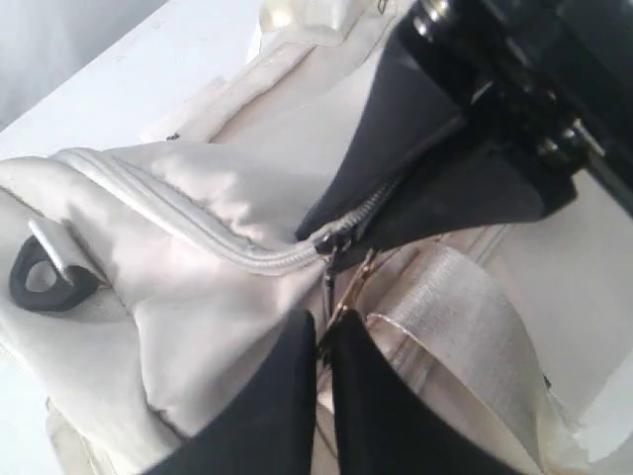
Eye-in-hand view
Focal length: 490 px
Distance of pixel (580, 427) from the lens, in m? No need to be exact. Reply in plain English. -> From the lens, pixel (580, 427) is about 0.26 metres away.
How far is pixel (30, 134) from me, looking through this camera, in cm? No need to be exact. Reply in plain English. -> Pixel (30, 134) lies at roughly 59 centimetres from the camera.
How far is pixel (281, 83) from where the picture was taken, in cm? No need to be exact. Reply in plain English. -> Pixel (281, 83) is at a depth of 44 centimetres.
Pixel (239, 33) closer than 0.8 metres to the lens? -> yes
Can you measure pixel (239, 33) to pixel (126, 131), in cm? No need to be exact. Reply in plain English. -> The Euclidean distance from pixel (239, 33) to pixel (126, 131) measures 19 centimetres.
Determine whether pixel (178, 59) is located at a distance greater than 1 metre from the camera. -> no
